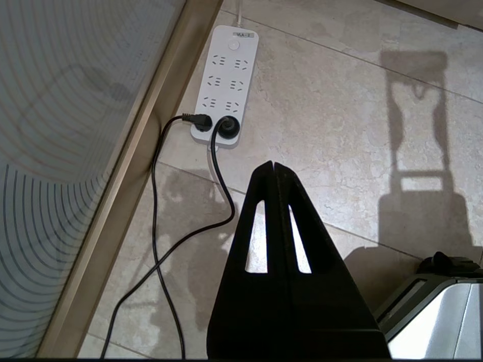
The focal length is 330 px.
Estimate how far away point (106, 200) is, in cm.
48.0
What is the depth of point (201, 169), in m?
0.614
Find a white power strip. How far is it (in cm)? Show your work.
Position in the image: (234, 41)
Edges: (202, 81), (248, 91)
Apparent size = sqrt((248 - 202)^2 + (91 - 81)^2) = 47 px
Actual size ≈ 8.7 cm
Distance from the camera = focal length * actual size / apparent size = 330 * 8.7 / 47 = 61.1 cm
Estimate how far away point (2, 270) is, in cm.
33.9
